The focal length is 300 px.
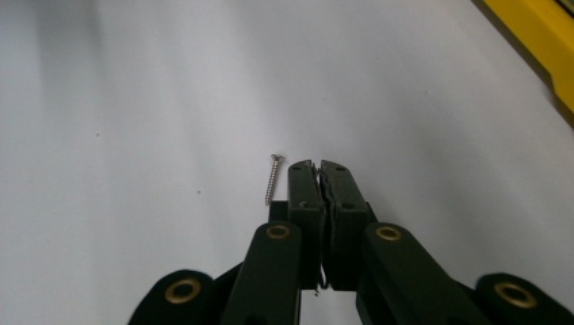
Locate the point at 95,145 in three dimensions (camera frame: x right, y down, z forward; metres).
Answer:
(-0.106, -0.009, 0.162)

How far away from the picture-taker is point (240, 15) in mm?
183

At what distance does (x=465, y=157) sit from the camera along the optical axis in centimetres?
13.7

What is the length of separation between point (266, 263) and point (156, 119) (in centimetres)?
13.3

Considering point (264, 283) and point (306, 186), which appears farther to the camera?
point (306, 186)

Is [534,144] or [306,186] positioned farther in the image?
[534,144]

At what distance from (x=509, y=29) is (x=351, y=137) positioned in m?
0.107

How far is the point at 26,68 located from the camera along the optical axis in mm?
187

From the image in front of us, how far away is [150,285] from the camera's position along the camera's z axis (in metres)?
0.133

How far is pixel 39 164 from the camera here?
16.2 centimetres

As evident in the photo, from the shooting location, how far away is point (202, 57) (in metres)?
0.175

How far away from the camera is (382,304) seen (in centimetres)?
6.0

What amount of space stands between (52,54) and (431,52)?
0.232 meters

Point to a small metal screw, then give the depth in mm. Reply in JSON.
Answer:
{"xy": [271, 179], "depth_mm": 143}

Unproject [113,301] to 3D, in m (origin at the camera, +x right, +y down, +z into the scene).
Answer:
(-0.079, 0.063, 0.133)

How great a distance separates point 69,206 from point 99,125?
0.047 meters

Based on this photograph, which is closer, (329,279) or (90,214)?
(329,279)

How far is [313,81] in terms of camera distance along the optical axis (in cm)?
16.1
